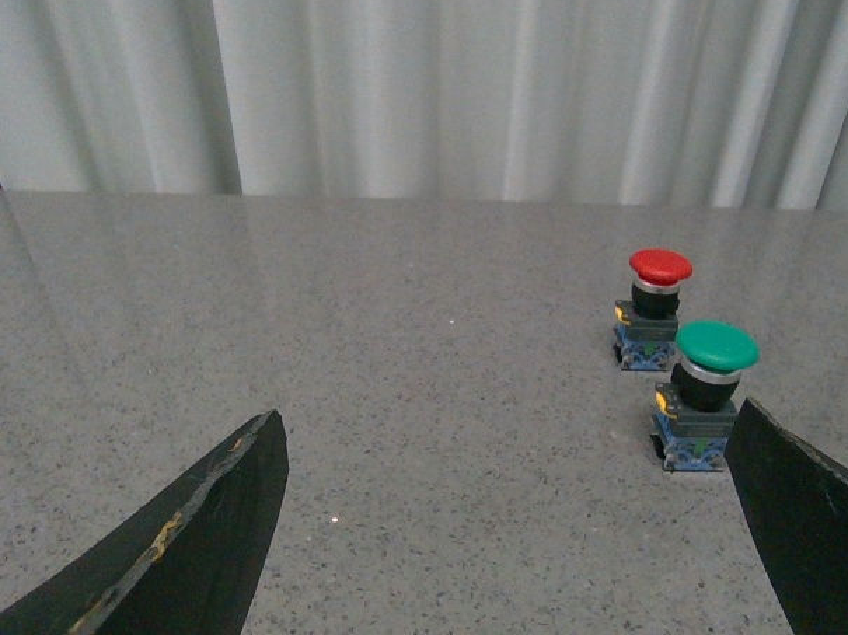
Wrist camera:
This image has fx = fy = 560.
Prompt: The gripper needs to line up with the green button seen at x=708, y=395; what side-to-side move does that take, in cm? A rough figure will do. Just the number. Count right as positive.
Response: 12

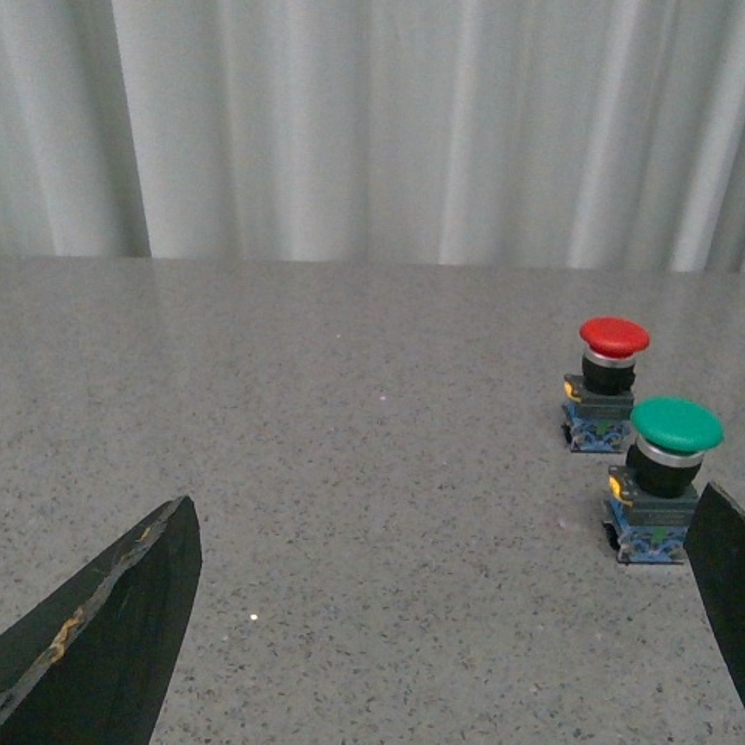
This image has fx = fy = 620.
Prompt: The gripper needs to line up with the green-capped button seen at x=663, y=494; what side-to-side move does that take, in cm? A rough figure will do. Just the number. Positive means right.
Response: 12

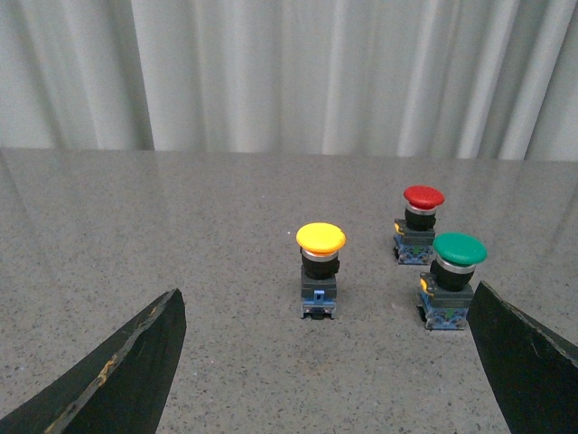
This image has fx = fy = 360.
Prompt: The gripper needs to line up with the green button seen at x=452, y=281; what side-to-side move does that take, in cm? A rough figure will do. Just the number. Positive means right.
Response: 11

